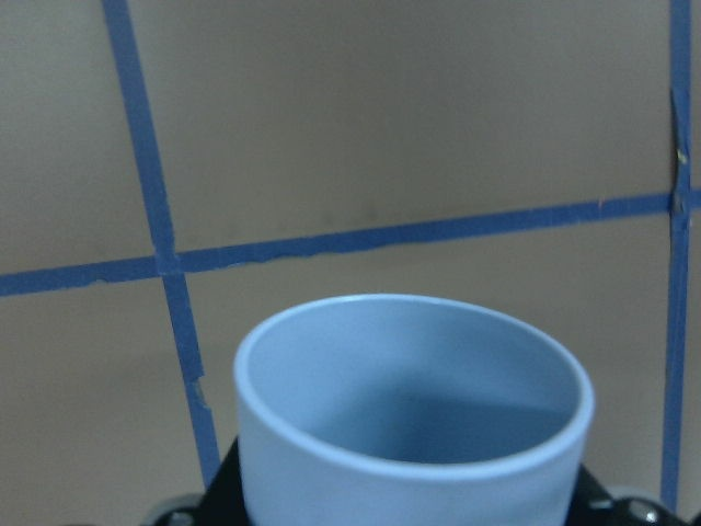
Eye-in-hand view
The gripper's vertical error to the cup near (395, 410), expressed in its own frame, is 22mm up.
